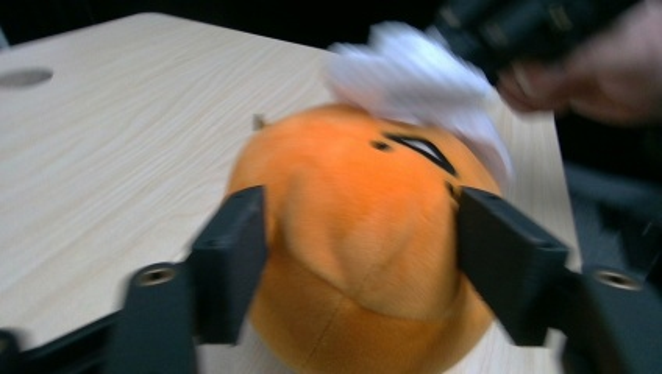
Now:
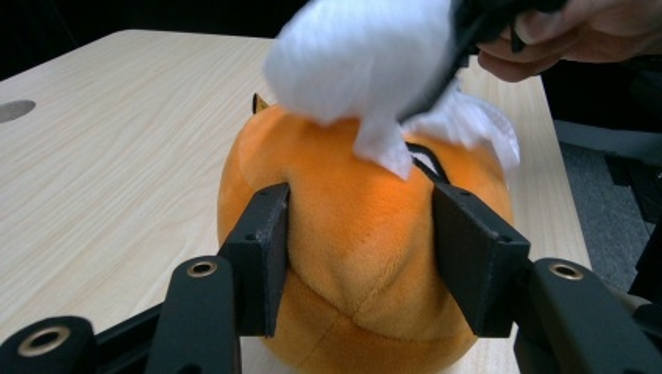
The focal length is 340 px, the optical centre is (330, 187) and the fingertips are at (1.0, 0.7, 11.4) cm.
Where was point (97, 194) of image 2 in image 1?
[108, 174]
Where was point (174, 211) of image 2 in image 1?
[185, 201]
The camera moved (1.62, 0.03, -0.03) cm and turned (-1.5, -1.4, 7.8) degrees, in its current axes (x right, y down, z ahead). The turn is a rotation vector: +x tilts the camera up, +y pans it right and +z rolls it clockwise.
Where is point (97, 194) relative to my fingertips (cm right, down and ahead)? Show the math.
In image 1: (108, 174)
Lens distortion: small
Corrected for the turn = (108, 174) rotated by (1.5, 1.4, -7.8) degrees = (119, 195)
Disparity in x = 119 - 97 = 22 px
Pixels from centre = 119 - 330 = -211 px
Depth = (focal length · move right - pixels from centre · move ahead) / disparity = (340 · 1.62 - (-211) · (-0.03)) / 22 = (550.8 - 6.33) / 22 = 544.47 / 22 = 24.7 cm
Right of the camera ≈ -17.1 cm
Down from the camera ≈ 0.5 cm
From the fingertips = (right, down, depth) - fingertips = (-17.1, 0.5, 24.7) - (1.0, 0.7, 11.4) = (-18.1, -0.2, 13.3) cm
Between the fingers? no
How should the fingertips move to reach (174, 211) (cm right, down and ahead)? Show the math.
In image 1: (185, 201)
Lens distortion: small
Corrected for the turn = (185, 201) rotated by (1.5, 1.4, -7.8) degrees = (197, 211)
Disparity in x = 197 - 174 = 23 px
Pixels from centre = 197 - 330 = -133 px
Depth = (focal length · move right - pixels from centre · move ahead) / disparity = (340 · 1.62 - (-133) · (-0.03)) / 23 = (550.8 - 3.99) / 23 = 546.81 / 23 = 23.8 cm
Right of the camera = (x - centre x) · depth / focal length = (174 - 330) · 23.8 / 340 = -10.9 cm
Down from the camera = (y - centre y) · depth / focal length = (211 - 187) · 23.8 / 340 = 1.7 cm
From the fingertips = (right, down, depth) - fingertips = (-10.9, 1.7, 23.8) - (1.0, 0.7, 11.4) = (-11.9, 1.0, 12.4) cm
Between the fingers? no
